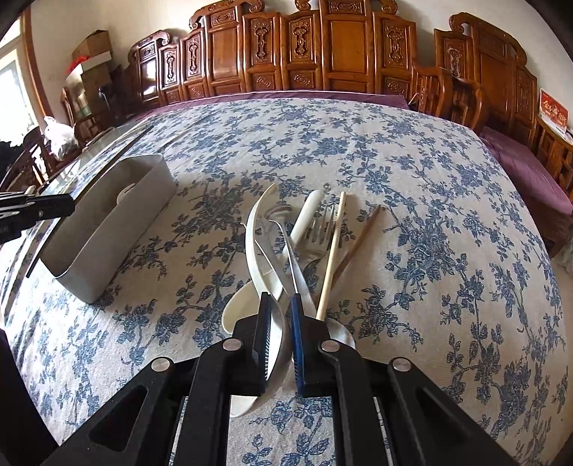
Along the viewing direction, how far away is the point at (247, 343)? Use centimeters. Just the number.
8.1
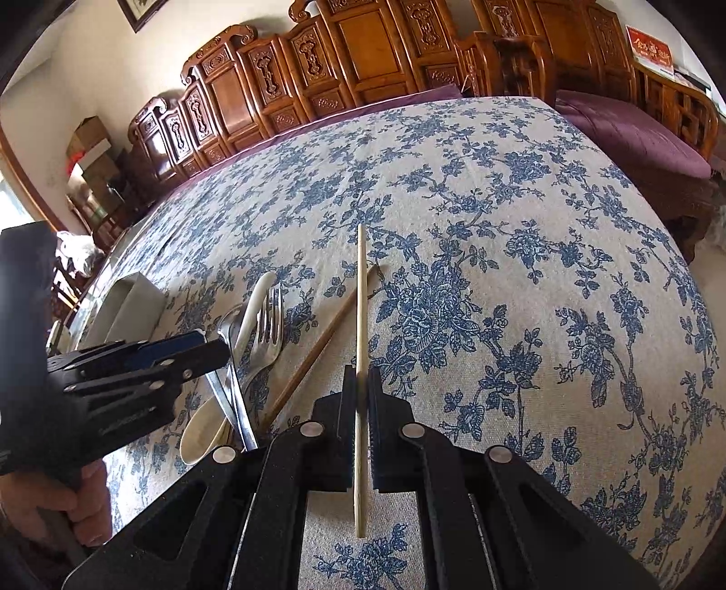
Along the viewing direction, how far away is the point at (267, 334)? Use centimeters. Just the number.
18.7
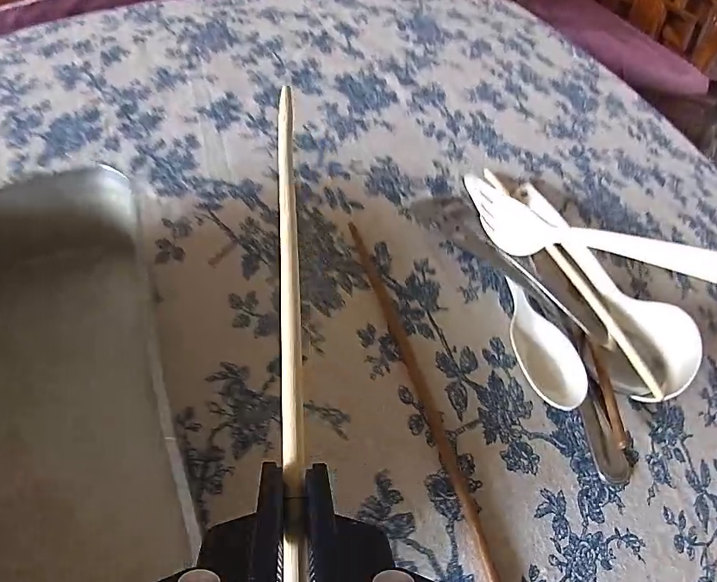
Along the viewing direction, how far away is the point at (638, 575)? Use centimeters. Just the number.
18.9
